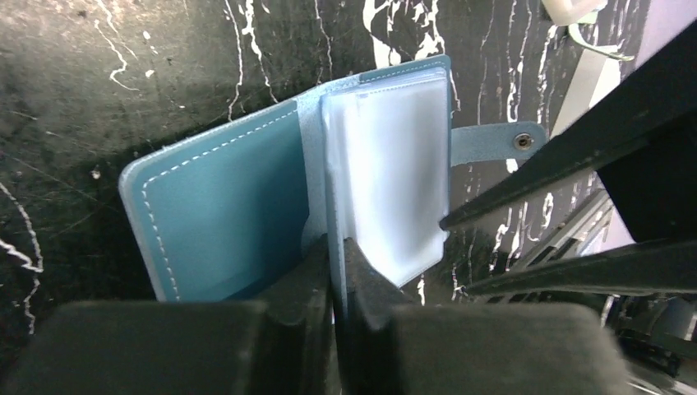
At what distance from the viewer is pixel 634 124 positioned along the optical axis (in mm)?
109

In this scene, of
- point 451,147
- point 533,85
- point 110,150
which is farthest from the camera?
point 533,85

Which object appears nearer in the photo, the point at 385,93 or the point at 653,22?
the point at 385,93

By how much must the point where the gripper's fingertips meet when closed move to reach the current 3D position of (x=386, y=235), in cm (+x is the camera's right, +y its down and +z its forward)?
(2.1, -0.3, 0.2)

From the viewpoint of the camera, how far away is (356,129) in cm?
12.8

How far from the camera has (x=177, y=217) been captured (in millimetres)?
95

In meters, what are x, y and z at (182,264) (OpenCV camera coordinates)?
(-0.045, 0.018, 0.099)

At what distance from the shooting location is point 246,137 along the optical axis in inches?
4.19

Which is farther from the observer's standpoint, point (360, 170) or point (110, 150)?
point (360, 170)

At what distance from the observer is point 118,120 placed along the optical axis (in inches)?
3.55

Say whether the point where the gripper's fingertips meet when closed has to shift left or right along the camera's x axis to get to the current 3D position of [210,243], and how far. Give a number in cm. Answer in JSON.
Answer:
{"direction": "left", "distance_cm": 3.6}

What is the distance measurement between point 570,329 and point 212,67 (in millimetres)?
105

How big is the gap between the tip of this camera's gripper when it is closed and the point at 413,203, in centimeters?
3.9

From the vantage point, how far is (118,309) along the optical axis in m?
0.034

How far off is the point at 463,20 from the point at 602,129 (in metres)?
0.099

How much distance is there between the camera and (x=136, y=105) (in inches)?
3.62

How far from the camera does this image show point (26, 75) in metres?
0.076

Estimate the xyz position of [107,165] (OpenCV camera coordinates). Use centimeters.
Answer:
(-6.1, -0.9, 9.1)

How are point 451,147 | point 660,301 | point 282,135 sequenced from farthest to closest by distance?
point 660,301
point 451,147
point 282,135

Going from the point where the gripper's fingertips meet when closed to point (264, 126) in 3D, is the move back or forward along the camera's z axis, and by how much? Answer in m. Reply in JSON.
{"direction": "back", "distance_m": 0.039}

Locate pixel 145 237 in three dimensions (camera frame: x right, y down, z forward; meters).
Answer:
(-0.051, 0.009, 0.092)

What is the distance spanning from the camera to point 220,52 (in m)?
0.103

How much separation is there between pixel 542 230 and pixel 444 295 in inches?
7.47

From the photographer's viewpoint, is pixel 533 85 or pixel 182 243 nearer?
pixel 182 243

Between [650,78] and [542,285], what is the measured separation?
0.075 metres
